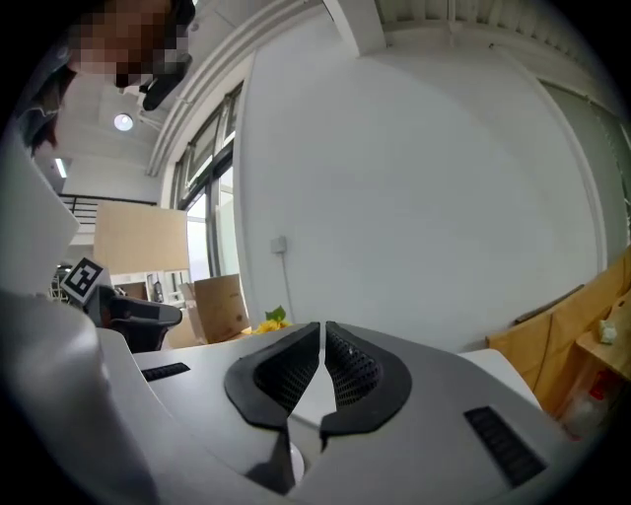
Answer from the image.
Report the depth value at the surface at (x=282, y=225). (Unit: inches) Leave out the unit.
30.2
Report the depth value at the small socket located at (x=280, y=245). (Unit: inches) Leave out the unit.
30.2
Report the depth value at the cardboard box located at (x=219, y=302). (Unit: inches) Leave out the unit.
33.2
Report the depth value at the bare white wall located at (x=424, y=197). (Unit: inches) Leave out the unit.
19.0
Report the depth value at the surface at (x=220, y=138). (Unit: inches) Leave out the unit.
67.9
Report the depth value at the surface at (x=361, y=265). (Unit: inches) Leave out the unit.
23.4
